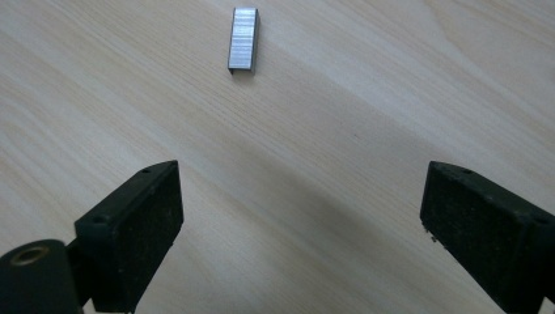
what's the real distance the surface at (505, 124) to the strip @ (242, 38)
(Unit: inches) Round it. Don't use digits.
Six inches.
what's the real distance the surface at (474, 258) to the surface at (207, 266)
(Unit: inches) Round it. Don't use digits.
Five inches.
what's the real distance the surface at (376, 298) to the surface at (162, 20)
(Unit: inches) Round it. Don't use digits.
Seven inches.
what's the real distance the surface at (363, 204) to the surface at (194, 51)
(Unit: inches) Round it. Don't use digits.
Five inches.
